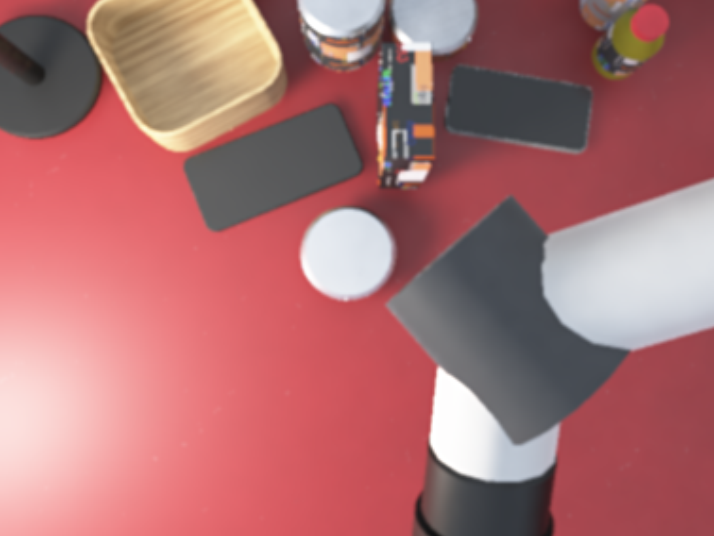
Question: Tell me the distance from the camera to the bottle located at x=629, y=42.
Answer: 72.2 cm

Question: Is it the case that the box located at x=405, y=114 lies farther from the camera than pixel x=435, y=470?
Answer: yep

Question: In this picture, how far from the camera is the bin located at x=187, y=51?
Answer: 80.2 cm

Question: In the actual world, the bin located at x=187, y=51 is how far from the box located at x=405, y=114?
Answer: 27.4 cm

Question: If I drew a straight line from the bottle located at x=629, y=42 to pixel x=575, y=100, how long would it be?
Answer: 8.9 cm

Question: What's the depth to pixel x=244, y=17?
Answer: 80.4 cm

